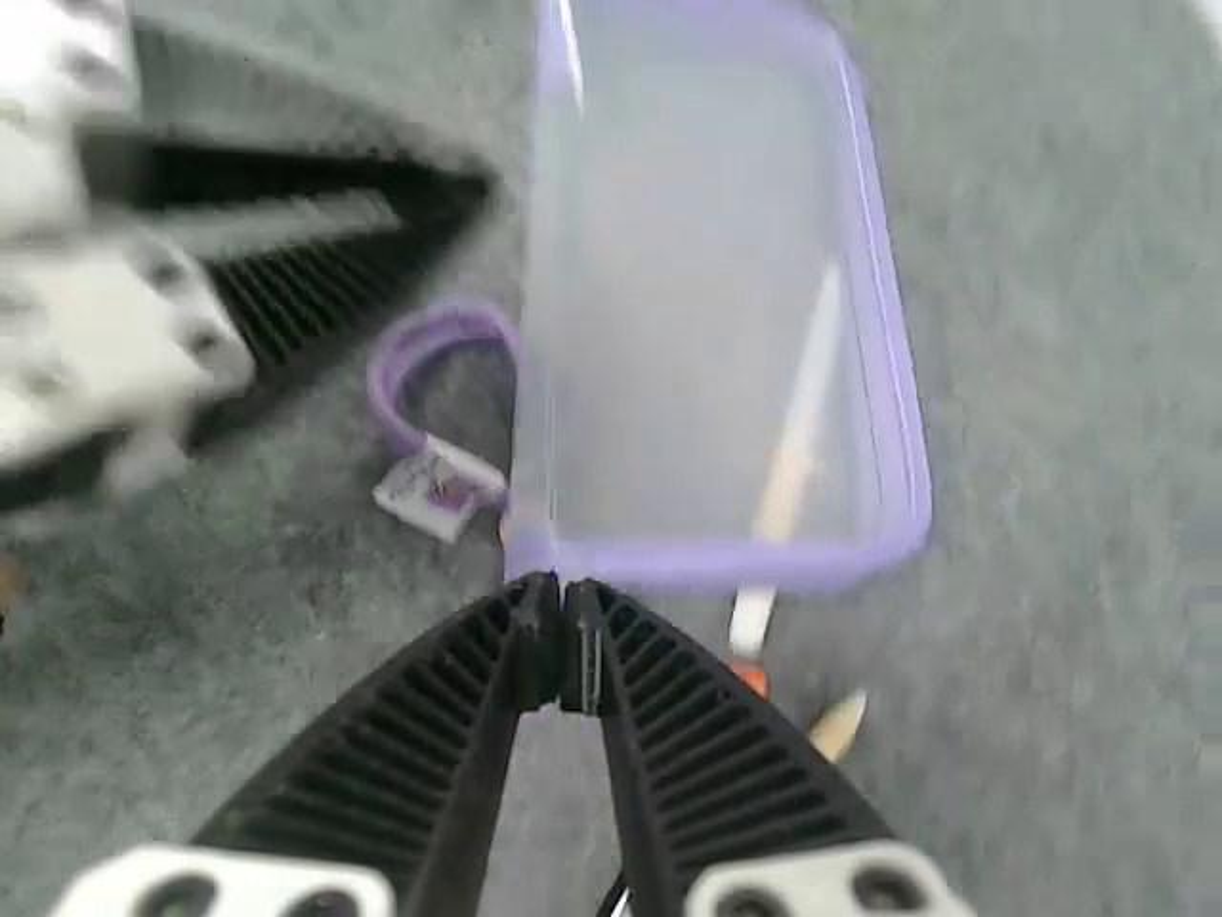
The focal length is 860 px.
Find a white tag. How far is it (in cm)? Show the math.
Position in the image: (440, 486)
Opposite edges: (398, 464), (477, 511)
Apparent size = √((477 - 398)² + (511 - 464)²) = 92 px
Real size ≈ 2.9 cm
Distance from the camera = focal length × real size / apparent size = 860 × 2.9 / 92 = 27.1 cm
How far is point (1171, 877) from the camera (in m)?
0.306
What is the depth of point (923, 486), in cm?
31.2
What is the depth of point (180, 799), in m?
0.245
